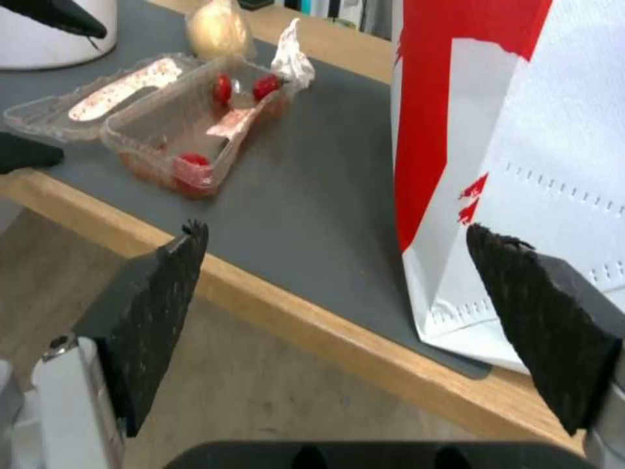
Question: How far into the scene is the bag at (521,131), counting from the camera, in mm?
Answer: Close to 151 millimeters.

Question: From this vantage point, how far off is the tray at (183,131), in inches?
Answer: Somewhere near 12.1 inches.

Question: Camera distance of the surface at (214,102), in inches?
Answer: It's about 13.8 inches away.

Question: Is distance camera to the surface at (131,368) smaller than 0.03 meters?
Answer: No.

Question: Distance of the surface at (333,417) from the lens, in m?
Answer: About 0.933 meters from the camera.

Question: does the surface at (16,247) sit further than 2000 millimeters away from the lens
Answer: No.

